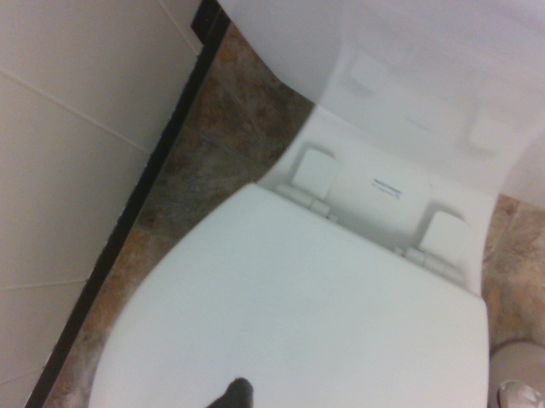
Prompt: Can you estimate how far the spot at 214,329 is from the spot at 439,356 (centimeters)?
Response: 20.8

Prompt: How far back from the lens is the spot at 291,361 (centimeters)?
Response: 48.0

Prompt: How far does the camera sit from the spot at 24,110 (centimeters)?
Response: 49.3

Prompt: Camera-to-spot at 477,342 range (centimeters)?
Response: 47.2

